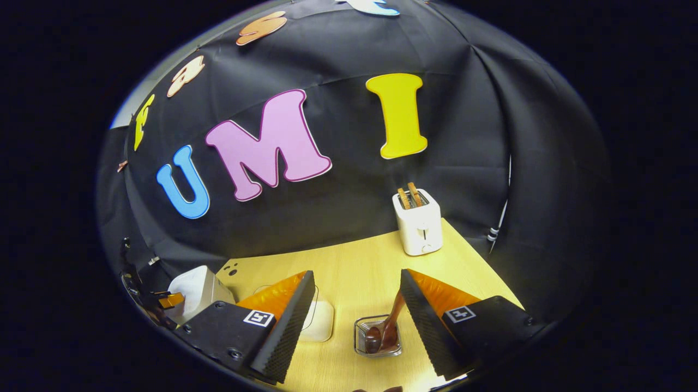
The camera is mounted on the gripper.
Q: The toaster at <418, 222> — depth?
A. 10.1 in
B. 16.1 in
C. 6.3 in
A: B
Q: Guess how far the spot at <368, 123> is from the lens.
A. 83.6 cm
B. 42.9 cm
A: B
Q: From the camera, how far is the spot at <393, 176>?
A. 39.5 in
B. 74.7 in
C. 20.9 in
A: C
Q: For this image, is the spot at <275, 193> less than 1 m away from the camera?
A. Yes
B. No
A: A
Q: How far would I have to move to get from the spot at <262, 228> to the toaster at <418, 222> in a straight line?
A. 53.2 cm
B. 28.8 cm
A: A
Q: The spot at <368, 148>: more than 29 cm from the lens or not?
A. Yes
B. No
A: A
